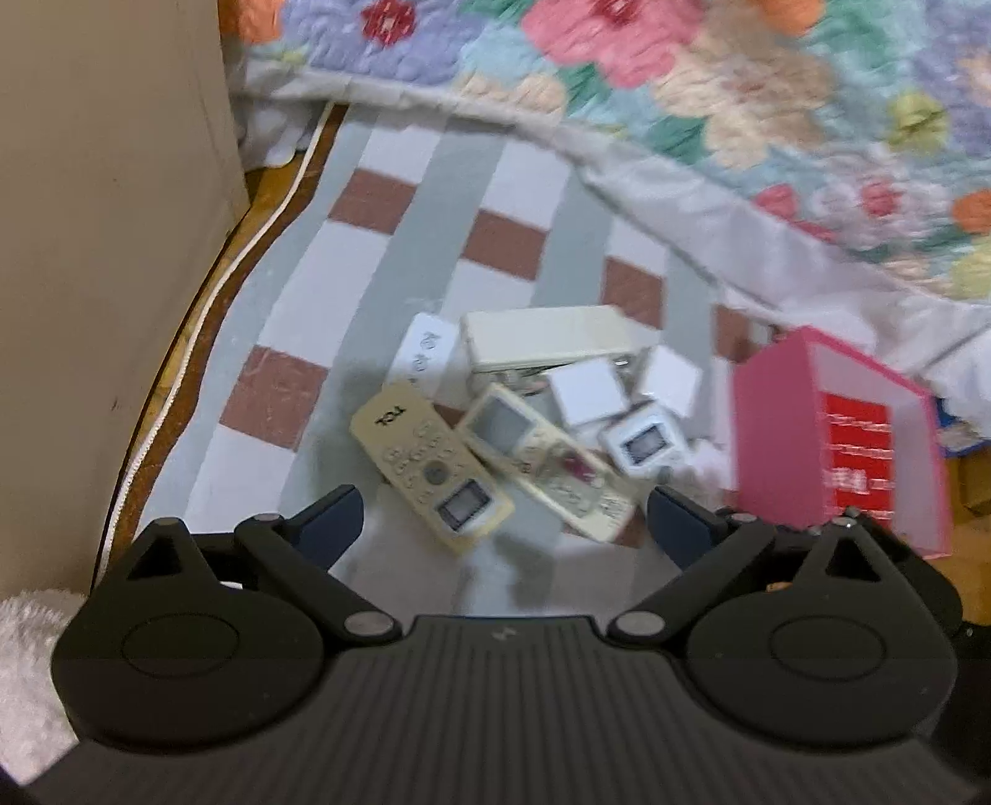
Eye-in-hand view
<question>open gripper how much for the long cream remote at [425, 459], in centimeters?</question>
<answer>Roughly 5.6 cm.</answer>
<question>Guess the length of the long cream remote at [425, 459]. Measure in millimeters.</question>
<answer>close to 123 mm</answer>
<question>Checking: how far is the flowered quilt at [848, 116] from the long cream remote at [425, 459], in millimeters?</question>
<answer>Just about 443 mm.</answer>
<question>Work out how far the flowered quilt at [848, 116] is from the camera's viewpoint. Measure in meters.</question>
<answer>Roughly 0.257 m.</answer>
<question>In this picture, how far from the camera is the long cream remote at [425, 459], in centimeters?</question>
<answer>30.9 cm, roughly.</answer>
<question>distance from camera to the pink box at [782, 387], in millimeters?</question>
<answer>Estimated at 351 mm.</answer>
